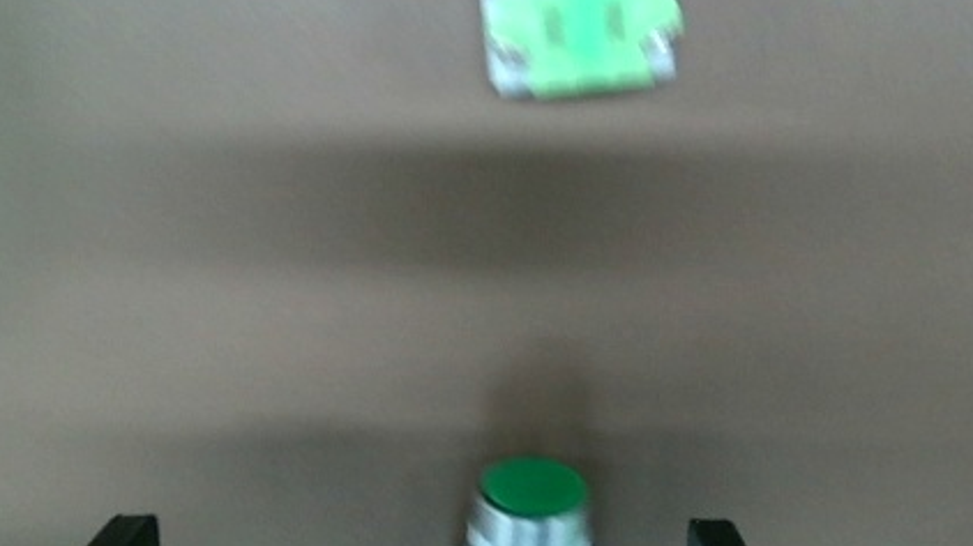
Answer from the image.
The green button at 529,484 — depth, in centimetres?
About 21.1 cm.

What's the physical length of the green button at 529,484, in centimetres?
About 2.5 cm.

